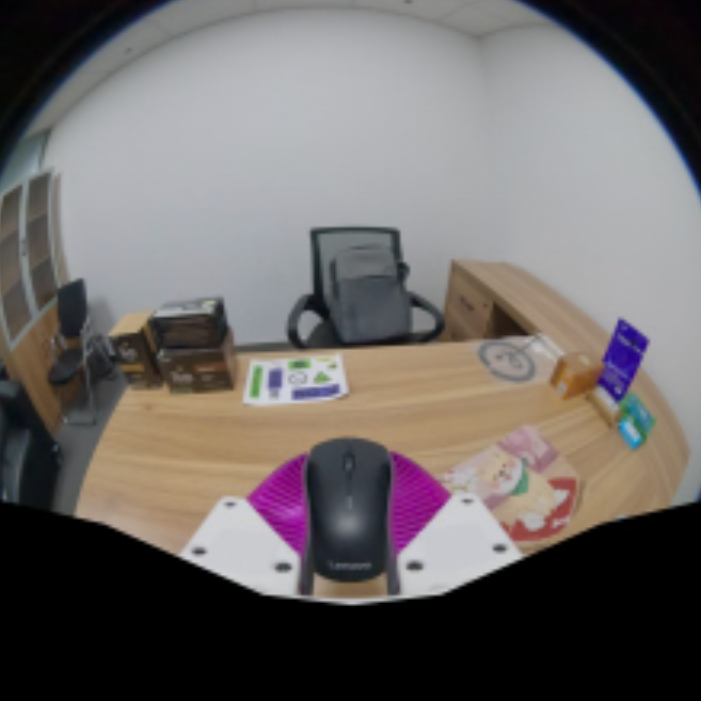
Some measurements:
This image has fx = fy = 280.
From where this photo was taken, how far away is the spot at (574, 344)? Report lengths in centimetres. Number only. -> 68.9
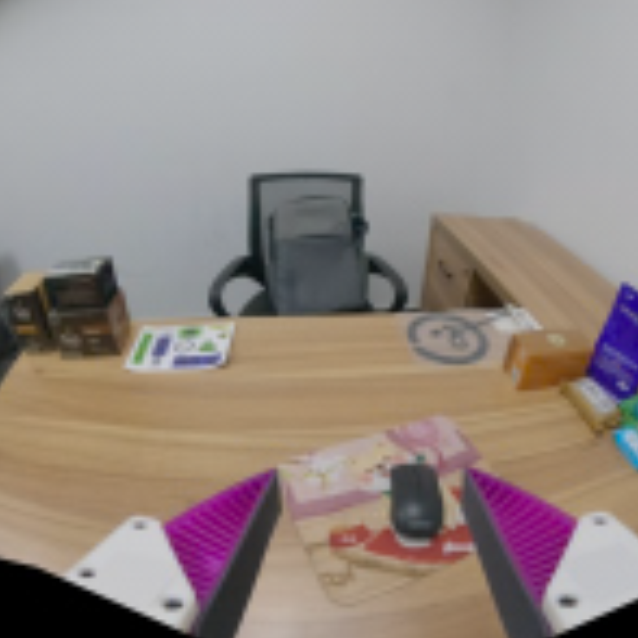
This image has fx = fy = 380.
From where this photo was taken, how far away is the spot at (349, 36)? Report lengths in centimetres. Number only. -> 133.2
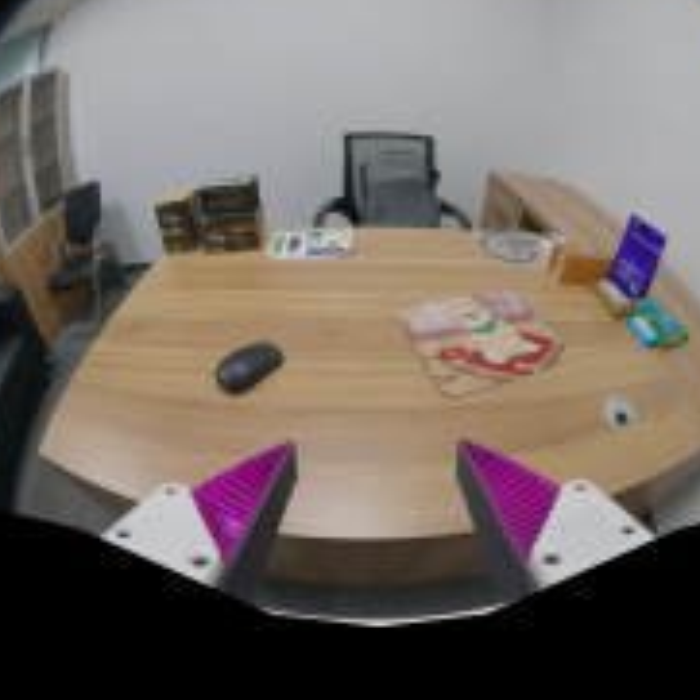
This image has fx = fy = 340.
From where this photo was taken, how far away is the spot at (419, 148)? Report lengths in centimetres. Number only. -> 130.9
